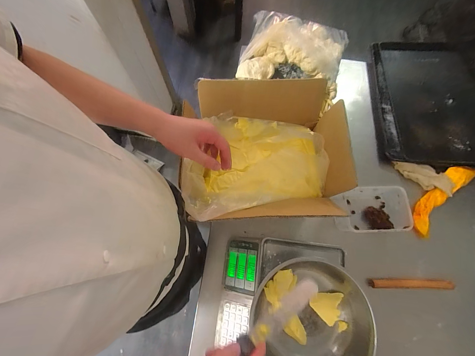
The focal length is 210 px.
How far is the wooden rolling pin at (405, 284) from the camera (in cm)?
68.1
